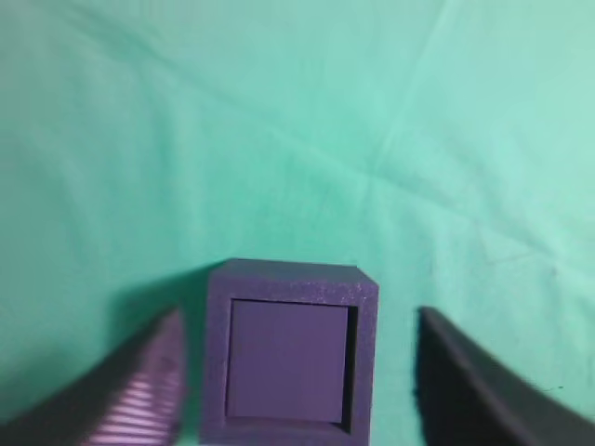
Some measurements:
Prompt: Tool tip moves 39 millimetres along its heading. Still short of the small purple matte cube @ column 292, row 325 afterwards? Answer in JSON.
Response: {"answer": true}

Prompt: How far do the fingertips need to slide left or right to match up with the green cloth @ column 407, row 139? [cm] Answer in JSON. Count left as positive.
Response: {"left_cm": -7.6}

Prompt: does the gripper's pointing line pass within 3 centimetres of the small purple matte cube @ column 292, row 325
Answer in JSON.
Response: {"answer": false}

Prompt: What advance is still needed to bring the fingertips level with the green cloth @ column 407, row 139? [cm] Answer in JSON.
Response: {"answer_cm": 18.3}

